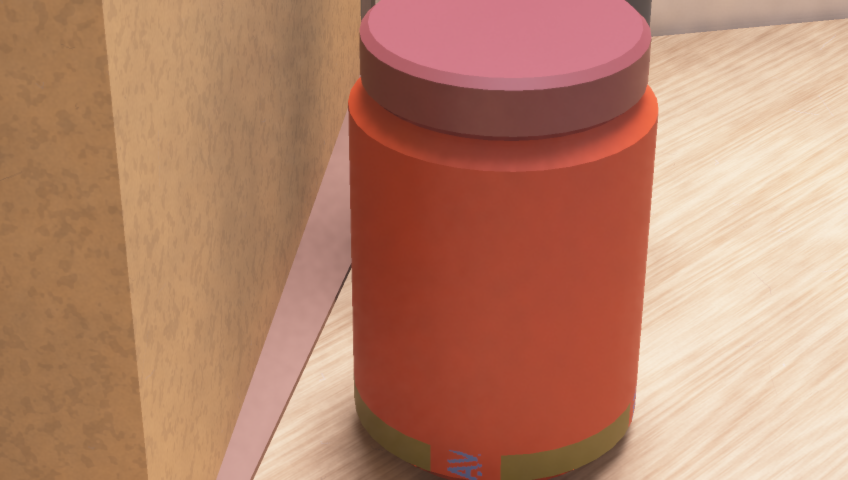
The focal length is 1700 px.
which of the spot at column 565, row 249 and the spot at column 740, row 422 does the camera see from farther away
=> the spot at column 740, row 422
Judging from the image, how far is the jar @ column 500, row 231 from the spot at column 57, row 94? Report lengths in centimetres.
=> 11.0 cm
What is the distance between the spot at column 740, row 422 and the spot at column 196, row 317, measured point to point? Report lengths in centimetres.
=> 14.8 cm
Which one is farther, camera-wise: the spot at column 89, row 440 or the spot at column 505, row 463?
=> the spot at column 505, row 463
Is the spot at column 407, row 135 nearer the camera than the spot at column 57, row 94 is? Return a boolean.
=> false
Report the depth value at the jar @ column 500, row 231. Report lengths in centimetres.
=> 37.7 cm
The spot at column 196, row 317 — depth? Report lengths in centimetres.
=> 38.7 cm
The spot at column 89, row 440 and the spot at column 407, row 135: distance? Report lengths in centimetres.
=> 9.6 cm
